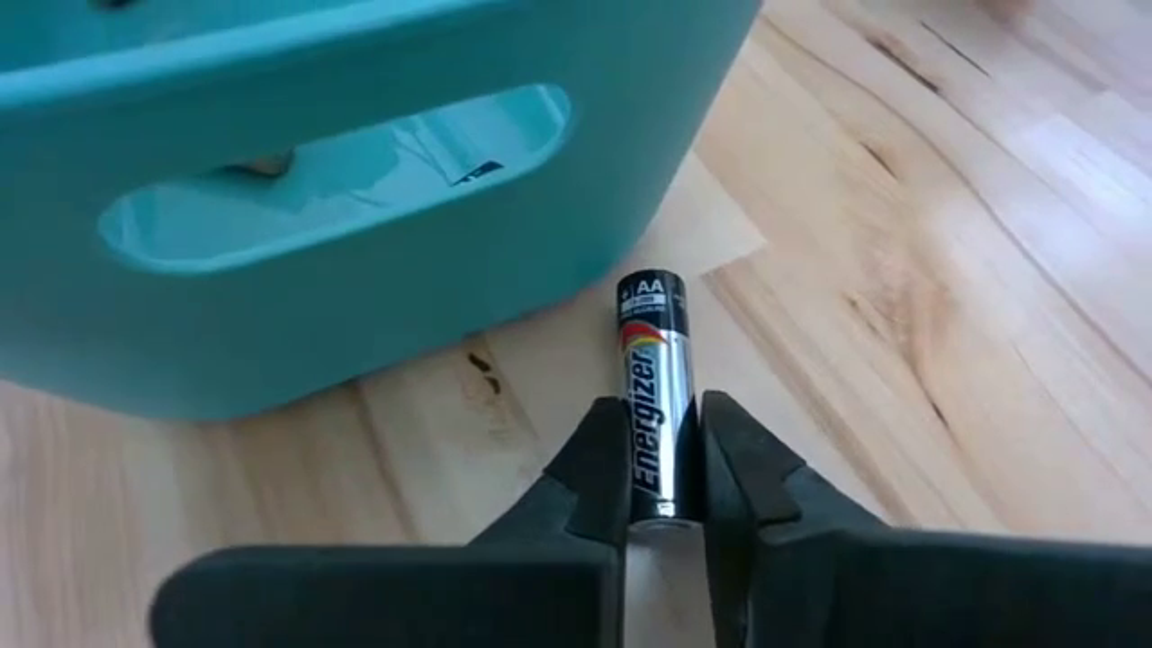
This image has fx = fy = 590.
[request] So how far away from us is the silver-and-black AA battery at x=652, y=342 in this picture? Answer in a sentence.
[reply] The silver-and-black AA battery at x=652, y=342 lies at roughly 105 mm from the camera.
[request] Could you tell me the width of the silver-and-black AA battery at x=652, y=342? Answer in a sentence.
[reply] The silver-and-black AA battery at x=652, y=342 has a width of 12 mm.
